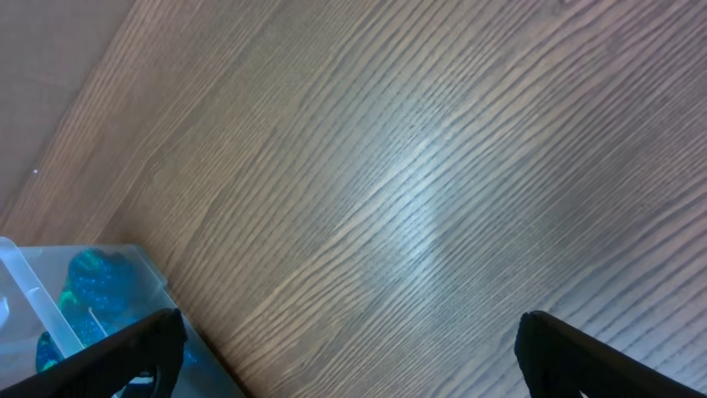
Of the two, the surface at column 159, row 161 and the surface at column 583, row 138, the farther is the surface at column 159, row 161.
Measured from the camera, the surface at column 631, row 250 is 0.269m away.
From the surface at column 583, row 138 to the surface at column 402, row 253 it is 0.173m.
